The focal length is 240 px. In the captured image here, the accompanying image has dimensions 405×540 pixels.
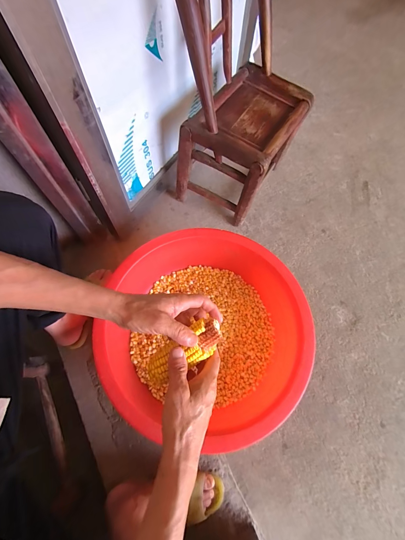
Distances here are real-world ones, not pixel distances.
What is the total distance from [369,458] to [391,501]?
0.087m

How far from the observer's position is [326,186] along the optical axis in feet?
3.124

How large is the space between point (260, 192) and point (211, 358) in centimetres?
75.2

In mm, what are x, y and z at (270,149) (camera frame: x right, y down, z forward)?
(177, -313, 629)

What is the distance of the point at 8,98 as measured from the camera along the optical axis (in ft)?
1.355

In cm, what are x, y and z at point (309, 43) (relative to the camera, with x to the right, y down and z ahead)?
(58.2, -123.6, 132.3)

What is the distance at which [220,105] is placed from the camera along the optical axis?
696mm

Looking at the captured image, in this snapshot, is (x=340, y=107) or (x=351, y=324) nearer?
(x=351, y=324)

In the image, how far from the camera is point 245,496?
22.57 inches

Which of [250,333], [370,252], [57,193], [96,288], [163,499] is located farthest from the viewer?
[370,252]

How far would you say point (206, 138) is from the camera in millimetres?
630

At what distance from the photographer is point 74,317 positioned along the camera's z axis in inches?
24.57

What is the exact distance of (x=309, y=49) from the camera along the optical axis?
4.267 ft

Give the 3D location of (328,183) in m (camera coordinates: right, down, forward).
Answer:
(0.497, -0.343, 0.957)

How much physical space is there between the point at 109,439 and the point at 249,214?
0.813 meters

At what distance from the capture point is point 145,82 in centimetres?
57.3

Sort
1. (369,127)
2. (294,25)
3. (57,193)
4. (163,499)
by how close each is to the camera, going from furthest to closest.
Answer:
1. (294,25)
2. (369,127)
3. (57,193)
4. (163,499)

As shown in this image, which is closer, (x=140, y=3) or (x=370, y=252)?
(x=140, y=3)

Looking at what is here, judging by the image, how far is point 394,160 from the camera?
1007mm

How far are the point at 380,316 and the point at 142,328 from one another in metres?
0.771

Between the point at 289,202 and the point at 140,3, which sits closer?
the point at 140,3

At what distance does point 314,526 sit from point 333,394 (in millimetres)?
287

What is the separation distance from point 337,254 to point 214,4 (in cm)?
75.9
